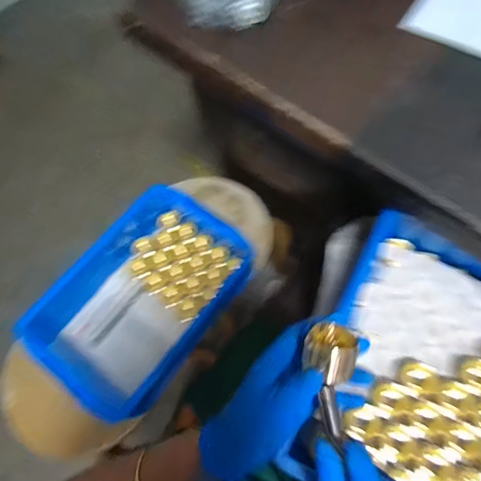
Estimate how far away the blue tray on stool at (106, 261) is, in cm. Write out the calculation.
Opposite edges: (225, 221), (65, 386)
Real size across the line of sight ≈ 41.1 cm
Size in pixels = sqrt((225 - 65)^2 + (386 - 221)^2) = 230 px
Focal length ≈ 360 px
Depth = focal length * real size / size in pixels = 360 * 41.1 / 230 = 64.3 cm
